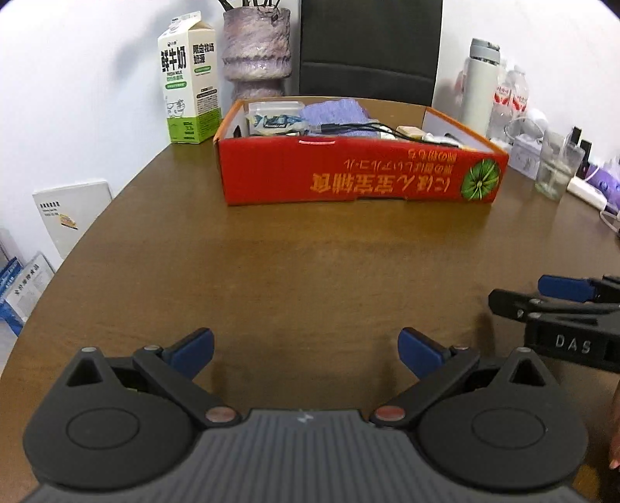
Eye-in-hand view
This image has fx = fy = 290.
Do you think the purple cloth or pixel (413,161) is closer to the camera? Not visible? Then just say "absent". pixel (413,161)
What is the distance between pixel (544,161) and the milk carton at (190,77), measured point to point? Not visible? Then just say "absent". 59 centimetres
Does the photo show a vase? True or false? true
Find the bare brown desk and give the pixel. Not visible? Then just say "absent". (310,263)
